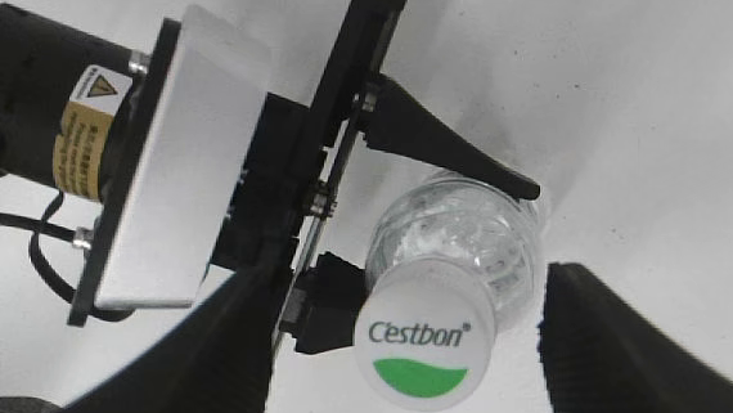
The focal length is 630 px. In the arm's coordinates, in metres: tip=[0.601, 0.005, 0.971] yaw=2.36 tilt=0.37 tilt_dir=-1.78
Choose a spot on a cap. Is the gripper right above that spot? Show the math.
Cap: pixel (425, 348)
Where the gripper would land: (421, 292)
Offset right in the image ≈ 0.001 m
Offset up in the image ≈ -0.012 m
Image right, in the arm's axes = (cos(yaw), sin(yaw)) = (cos(2.36), sin(2.36)) = (-0.710, 0.704)
Image up, in the arm's axes = (-sin(yaw), cos(yaw)) = (-0.704, -0.710)
Move = offset right × image right + offset up × image up = 0.001 × (-0.710, 0.704) + (-0.012) × (-0.704, -0.710) = (0.008, 0.009) m
New position = tip + move = (0.601, 0.005) + (0.008, 0.009) = (0.609, 0.014) m
Length of the move = √(0.008² + 0.009²) = 0.012 m
Lined up (within 0.02 m)? 0.012 < 0.02, so yes
